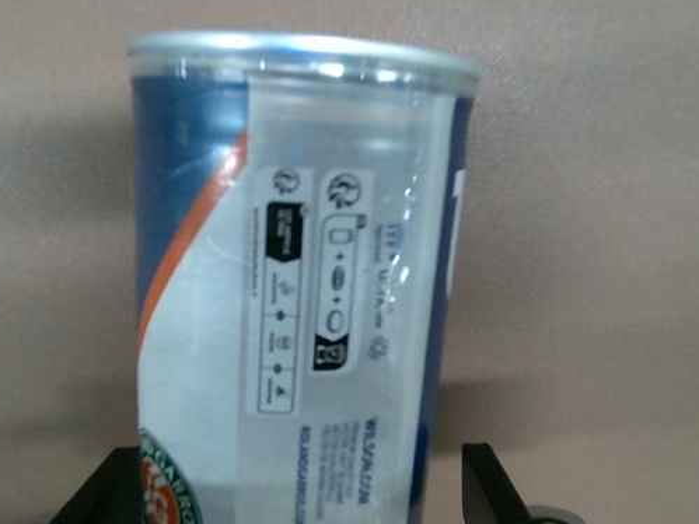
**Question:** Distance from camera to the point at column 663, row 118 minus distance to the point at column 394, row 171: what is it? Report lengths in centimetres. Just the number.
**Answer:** 5.4

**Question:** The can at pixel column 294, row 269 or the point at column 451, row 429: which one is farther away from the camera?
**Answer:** point at column 451, row 429

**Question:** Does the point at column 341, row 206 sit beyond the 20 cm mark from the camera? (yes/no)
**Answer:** no

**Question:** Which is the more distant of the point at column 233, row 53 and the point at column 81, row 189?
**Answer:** point at column 81, row 189

